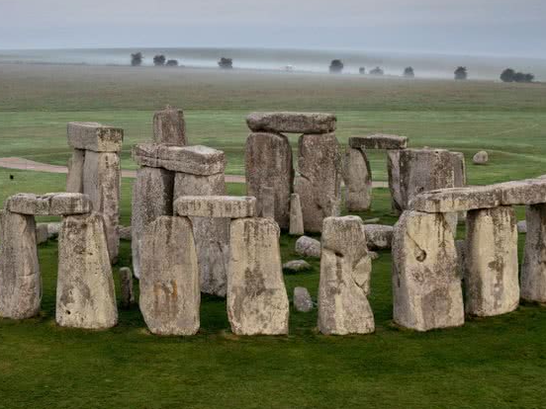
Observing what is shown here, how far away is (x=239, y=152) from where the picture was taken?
128ft

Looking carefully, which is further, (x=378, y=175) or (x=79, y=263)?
(x=378, y=175)

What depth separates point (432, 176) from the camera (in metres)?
21.9

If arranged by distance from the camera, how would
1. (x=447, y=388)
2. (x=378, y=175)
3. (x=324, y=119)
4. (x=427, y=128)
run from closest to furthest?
(x=447, y=388) → (x=324, y=119) → (x=378, y=175) → (x=427, y=128)

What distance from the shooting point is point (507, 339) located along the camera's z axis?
46.1ft

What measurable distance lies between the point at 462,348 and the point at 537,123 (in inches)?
1757

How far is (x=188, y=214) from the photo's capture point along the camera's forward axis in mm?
13861

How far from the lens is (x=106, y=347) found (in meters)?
13.6

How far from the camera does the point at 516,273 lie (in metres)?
15.4

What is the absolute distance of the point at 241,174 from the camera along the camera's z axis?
1283 inches

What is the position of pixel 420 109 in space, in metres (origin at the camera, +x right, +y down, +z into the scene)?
(11.55, -7.47, 74.30)

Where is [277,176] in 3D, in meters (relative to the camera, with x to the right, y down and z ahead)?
(0.10, -0.67, 22.39)

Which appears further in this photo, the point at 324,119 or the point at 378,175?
the point at 378,175

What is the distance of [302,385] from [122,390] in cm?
232

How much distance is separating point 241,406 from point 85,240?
405 cm

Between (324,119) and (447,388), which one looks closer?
(447,388)

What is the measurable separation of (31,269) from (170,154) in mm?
3664

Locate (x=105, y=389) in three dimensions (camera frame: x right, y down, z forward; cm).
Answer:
(-216, 239, 1204)

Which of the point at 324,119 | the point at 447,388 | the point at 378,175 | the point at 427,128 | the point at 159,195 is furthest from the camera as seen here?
the point at 427,128

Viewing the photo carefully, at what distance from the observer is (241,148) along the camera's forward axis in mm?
40352

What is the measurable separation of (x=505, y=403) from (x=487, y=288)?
11.5ft

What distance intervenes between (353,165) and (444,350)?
12573mm

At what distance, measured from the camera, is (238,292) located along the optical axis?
13.9m
